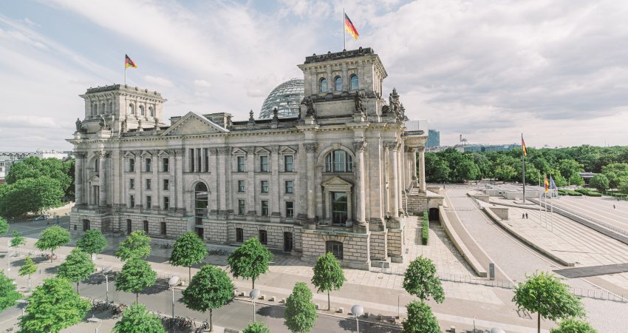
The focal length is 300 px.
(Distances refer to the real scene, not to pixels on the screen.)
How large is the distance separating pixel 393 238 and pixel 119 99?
56.6 m

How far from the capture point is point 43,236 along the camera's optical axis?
4359 centimetres

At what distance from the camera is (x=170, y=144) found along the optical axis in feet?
177

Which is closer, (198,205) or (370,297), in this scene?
(370,297)

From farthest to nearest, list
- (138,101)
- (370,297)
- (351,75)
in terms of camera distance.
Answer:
(138,101)
(351,75)
(370,297)

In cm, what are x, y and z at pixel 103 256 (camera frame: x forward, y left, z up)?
(4706, 3257, -1391)

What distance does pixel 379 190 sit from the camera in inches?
1612

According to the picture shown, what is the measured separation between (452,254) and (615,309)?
18.0 m

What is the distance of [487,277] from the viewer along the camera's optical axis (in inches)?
1406

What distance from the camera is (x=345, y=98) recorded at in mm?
42469

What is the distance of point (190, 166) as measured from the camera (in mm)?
52938

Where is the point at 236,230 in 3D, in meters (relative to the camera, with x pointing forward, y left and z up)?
(49.69, 12.63, -10.46)

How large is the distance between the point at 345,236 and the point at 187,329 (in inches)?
839

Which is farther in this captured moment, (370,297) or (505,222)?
(505,222)

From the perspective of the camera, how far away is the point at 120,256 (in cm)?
3784

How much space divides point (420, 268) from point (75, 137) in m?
67.2

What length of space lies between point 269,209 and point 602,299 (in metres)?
40.4

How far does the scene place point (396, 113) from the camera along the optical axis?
4634 centimetres

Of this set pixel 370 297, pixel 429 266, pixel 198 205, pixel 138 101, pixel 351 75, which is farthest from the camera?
pixel 138 101

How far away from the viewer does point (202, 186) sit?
53.2 metres

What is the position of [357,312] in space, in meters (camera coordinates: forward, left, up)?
(23.97, -3.47, -11.52)

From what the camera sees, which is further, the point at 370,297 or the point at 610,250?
the point at 610,250

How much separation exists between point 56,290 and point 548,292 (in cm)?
3598
